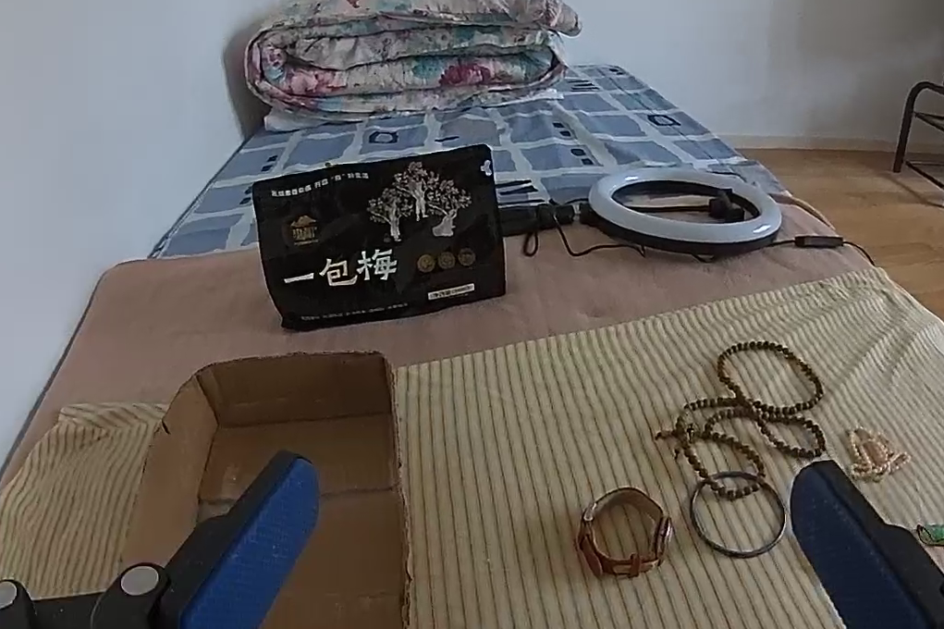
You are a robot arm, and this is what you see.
Trimming one side off the image so that the brown watch stays in, which side goes, the right or left? Answer: left
Suppose the picture is rotated 270 degrees counterclockwise. Is the brown watch then in the bottom or top half? Answer: bottom
If a sorter got both items wrong, which would it have put in the 'small' bin: the black snack bag at 389,239 or the brown watch? Answer: the black snack bag
If your backpack had only a little room left, which would be easier to squeeze in: the brown watch or the black snack bag at 389,239? Answer: the brown watch
